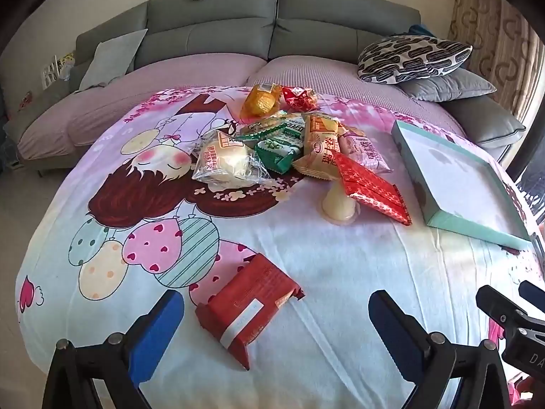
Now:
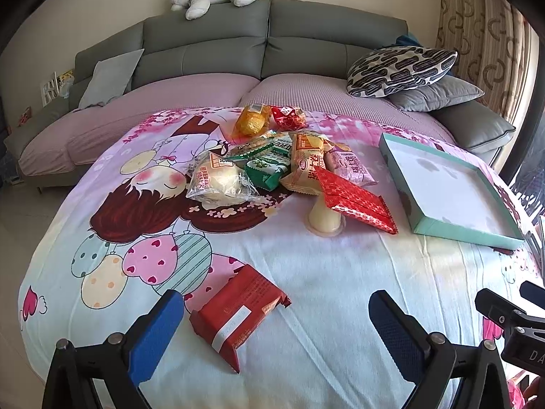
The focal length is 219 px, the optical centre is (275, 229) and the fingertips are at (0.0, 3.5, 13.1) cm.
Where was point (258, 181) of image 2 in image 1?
[270, 162]
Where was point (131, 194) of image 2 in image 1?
[132, 176]
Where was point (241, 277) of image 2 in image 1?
[252, 267]
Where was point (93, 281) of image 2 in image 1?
[91, 269]
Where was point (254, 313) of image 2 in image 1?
[266, 307]
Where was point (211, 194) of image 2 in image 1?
[220, 175]
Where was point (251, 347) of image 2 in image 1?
[262, 342]
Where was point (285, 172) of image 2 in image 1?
[298, 155]
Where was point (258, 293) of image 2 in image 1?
[271, 285]
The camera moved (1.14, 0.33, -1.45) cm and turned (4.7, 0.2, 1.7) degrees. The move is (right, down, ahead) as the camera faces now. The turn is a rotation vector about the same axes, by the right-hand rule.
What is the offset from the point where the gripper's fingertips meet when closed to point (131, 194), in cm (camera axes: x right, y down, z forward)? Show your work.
Match in image 1: (132, 176)
Lens distortion: too large to triangulate
Estimated depth ≈ 25.5 cm
Right of the camera ≈ -20.0 cm
Down from the camera ≈ -4.8 cm
Offset = (right, down, depth) - fingertips = (-20.0, -4.8, 25.5) - (0.0, 3.5, 13.1) = (-20.0, -8.3, 12.4) cm
Would the fingertips close on that exact spot? no
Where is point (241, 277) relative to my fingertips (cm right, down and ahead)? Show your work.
Match in image 1: (252, 267)
Lens distortion: too large to triangulate
Estimated depth ≈ 17.3 cm
Right of the camera ≈ -2.8 cm
Down from the camera ≈ 3.9 cm
Offset = (right, down, depth) - fingertips = (-2.8, 3.9, 17.3) - (0.0, 3.5, 13.1) = (-2.8, 0.4, 4.2) cm
Would the fingertips close on that exact spot? no
